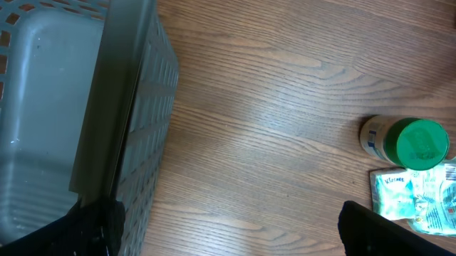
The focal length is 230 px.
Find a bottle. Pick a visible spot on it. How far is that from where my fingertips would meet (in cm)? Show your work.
Where the fingertips would meet: pixel (226, 210), depth ≈ 9.5 cm
Bottle: pixel (407, 141), depth ≈ 28.5 cm
Forward = object depth - fingertip depth = 28.5 - 9.5 = 19.0 cm
Right of the fingertips ≈ 22.4 cm
Down from the fingertips ≈ -1.8 cm
Straight-line distance = √(forward² + right² + down²) = √(19.0² + 22.4² + (-1.8)²) = 29.4 cm
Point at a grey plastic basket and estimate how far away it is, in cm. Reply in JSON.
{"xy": [54, 54], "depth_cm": 34.8}
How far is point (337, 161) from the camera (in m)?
0.38
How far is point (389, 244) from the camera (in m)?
0.07
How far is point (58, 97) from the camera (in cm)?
35.3
